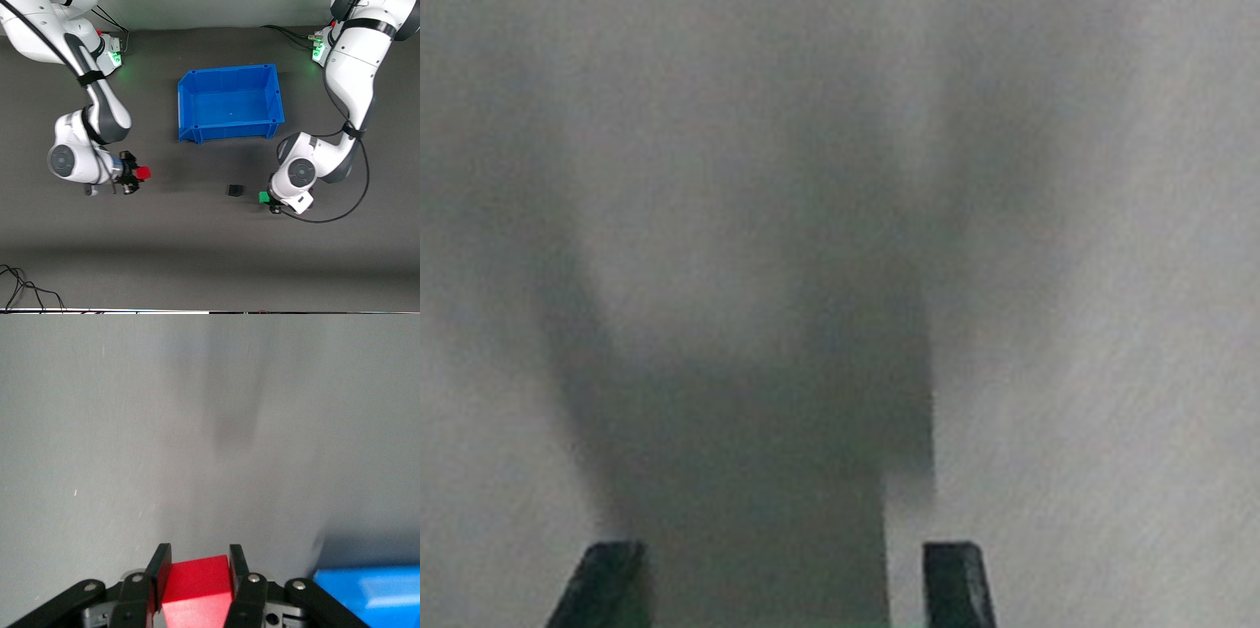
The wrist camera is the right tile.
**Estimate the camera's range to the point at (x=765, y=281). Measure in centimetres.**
17.6 cm

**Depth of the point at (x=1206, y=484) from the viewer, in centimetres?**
18.3 cm

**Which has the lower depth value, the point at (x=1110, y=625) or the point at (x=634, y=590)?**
The point at (x=634, y=590)

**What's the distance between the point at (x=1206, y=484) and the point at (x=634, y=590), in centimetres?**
8.3 cm

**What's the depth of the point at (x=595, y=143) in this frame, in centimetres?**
17.1 cm

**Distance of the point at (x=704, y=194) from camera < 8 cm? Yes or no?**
No

